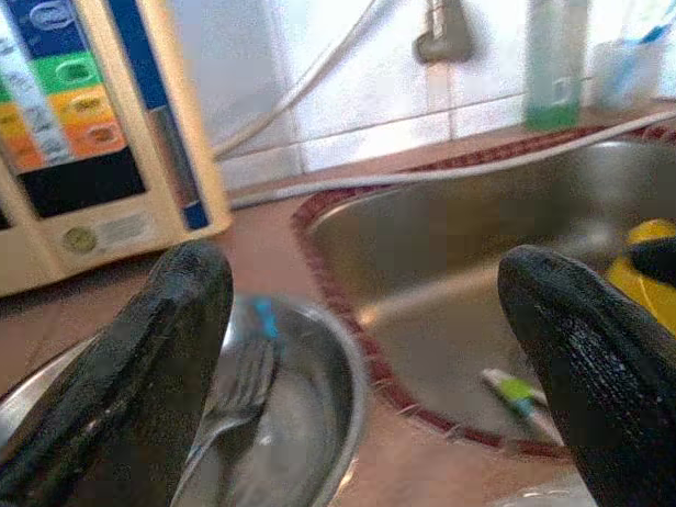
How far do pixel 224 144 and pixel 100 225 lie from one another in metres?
0.19

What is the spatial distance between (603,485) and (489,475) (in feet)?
0.34

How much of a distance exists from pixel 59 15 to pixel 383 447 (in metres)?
0.28

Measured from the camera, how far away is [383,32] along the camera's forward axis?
1.515 ft

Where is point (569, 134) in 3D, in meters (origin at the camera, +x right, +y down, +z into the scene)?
(0.260, -0.134, 0.489)

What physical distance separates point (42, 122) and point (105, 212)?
0.06 metres

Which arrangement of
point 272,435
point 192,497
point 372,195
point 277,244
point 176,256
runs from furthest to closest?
point 372,195 → point 277,244 → point 272,435 → point 192,497 → point 176,256

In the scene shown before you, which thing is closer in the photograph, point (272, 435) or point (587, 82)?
point (272, 435)

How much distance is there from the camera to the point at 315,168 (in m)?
0.49

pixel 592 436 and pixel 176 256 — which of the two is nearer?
pixel 592 436

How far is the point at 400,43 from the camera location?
0.47m

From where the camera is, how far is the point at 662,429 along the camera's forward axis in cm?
5.7

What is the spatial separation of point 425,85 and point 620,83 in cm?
22.9

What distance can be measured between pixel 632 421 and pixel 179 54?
1.014 ft

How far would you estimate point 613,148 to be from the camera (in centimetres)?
47.2

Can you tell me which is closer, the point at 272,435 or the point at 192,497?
the point at 192,497

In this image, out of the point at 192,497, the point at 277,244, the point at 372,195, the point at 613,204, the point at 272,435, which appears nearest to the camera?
the point at 192,497

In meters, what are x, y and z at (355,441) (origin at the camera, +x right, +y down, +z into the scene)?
(0.006, 0.070, 0.163)

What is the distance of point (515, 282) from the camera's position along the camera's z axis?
94mm

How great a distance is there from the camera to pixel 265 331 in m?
0.24

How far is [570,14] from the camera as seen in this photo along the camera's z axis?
0.46 metres

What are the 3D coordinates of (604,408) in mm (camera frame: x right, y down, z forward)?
(41, 24, 67)

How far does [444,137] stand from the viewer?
52.6 cm
